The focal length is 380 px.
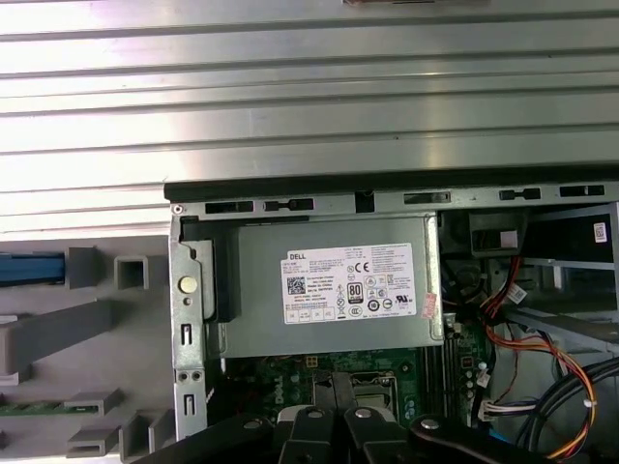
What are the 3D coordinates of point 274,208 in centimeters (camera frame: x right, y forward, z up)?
(-2.0, 21.3, 1.6)

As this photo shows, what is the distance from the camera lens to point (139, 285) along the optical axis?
0.361 meters

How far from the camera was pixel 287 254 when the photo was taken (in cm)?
22.2

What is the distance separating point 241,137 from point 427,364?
28.6 centimetres

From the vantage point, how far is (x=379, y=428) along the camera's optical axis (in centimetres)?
10.4

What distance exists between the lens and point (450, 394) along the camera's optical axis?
1.168 feet

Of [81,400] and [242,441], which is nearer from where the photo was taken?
[242,441]

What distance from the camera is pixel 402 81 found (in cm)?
38.8

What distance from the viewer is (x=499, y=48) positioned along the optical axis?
39.1 cm

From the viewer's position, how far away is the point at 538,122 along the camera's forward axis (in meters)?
0.390

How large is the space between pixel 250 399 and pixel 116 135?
288mm

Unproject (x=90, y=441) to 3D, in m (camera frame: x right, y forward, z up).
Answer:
(-0.198, 0.341, -0.185)

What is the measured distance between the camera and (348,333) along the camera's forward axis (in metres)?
0.222

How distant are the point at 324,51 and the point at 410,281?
0.897 ft

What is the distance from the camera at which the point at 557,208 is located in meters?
0.280

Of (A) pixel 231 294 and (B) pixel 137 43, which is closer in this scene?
(A) pixel 231 294

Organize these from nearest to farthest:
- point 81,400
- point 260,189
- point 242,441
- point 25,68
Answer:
point 242,441, point 260,189, point 81,400, point 25,68

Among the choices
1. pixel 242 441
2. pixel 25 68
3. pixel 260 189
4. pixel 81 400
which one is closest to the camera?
pixel 242 441

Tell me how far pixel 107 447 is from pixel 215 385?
0.197 m

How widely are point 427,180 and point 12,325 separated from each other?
270 mm

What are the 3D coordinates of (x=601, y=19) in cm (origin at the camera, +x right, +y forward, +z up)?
(30.2, 39.4, 22.5)

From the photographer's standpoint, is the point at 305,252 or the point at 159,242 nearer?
the point at 305,252

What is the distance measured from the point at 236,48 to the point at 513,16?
0.288 m
